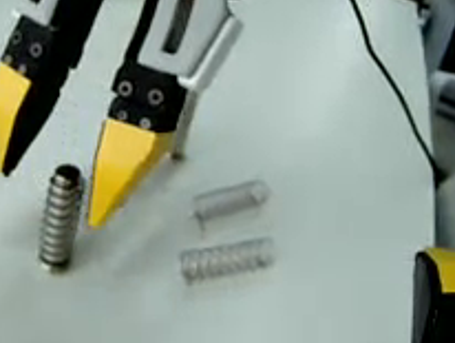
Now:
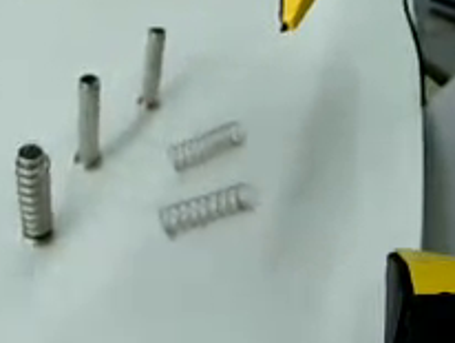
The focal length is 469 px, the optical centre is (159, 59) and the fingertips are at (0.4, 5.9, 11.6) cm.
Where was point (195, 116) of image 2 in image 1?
[218, 172]
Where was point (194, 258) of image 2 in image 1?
[212, 305]
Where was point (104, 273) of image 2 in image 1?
[122, 307]
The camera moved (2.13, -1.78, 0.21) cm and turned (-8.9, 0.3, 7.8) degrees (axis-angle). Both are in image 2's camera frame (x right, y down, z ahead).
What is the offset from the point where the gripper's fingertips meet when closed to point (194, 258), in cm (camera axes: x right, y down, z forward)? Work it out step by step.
Same point in image 1: (212, 305)
Lens distortion: too large to triangulate
Depth ~ 22.1 cm
Right of the camera ~ 1.8 cm
Down from the camera ~ 10.1 cm
Offset = (right, down, depth) - fingertips = (1.8, 10.1, 22.1) - (0.4, 5.9, 11.6) = (1.4, 4.2, 10.5) cm
Would closing now pinch that exact spot? no
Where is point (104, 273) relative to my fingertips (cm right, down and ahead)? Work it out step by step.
Same point in image 1: (122, 307)
Lens distortion: too large to triangulate
Depth ~ 20.7 cm
Right of the camera ~ -2.6 cm
Down from the camera ~ 10.2 cm
Offset = (right, down, depth) - fingertips = (-2.6, 10.2, 20.7) - (0.4, 5.9, 11.6) = (-3.0, 4.3, 9.1) cm
Would closing now pinch that exact spot? no
